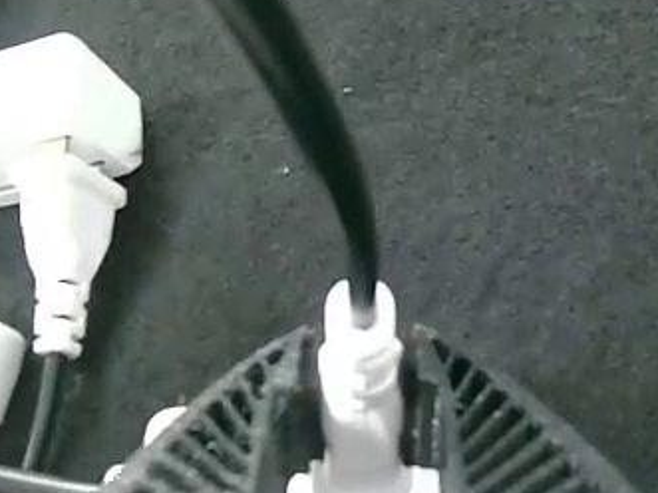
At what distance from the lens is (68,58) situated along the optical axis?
0.622 feet

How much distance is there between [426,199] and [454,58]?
0.118 feet

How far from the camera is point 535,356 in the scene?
162 millimetres

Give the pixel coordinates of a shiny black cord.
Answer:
[271,78]

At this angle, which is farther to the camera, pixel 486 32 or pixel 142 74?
pixel 142 74

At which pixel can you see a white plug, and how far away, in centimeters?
[364, 404], 12.1 centimeters

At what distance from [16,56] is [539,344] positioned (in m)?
0.12

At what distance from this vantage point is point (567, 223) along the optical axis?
172mm

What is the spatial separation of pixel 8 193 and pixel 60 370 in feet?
0.15

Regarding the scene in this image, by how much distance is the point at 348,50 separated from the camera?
0.21 metres

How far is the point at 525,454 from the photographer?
10.2 centimetres

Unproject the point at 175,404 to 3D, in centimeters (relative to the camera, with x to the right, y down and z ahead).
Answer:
(-2.9, 3.0, 17.7)

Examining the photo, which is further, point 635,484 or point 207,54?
point 207,54

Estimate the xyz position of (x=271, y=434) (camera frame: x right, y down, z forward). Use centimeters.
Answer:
(-0.7, 2.3, 11.0)

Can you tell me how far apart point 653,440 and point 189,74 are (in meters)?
0.13

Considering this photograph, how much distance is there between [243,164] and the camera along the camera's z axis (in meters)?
0.20

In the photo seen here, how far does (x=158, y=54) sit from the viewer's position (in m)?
0.22

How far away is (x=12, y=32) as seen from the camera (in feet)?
0.79

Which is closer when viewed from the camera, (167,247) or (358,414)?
(358,414)
